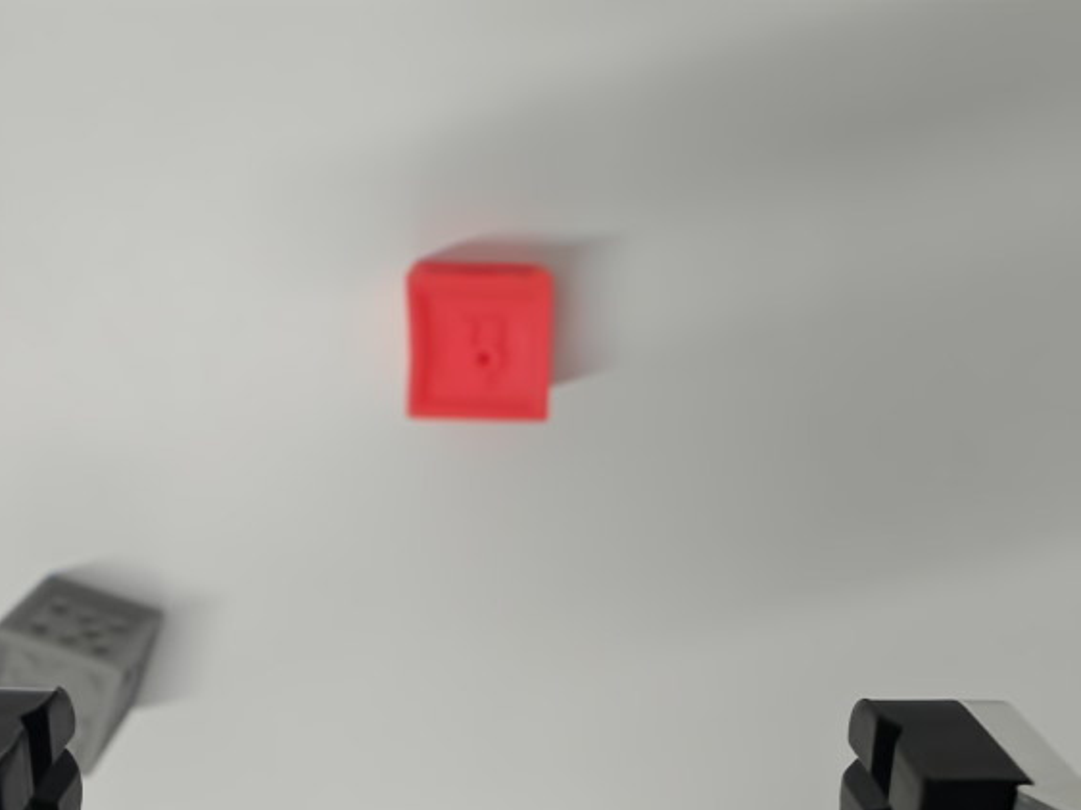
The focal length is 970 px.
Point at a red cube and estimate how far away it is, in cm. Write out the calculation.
Pixel: (480, 315)
Edge pixels: (411, 339), (550, 343)
Span in the image = √((550 − 411)² + (343 − 339)²) = 139 px
True span ≈ 5.1 cm
Distance = focal length × true span / span in the image = 970 × 5.1 / 139 = 35.6 cm
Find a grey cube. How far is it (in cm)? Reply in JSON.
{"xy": [75, 638], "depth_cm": 40.5}
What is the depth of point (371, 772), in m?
0.468
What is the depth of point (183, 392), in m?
0.414
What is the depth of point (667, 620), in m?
0.445
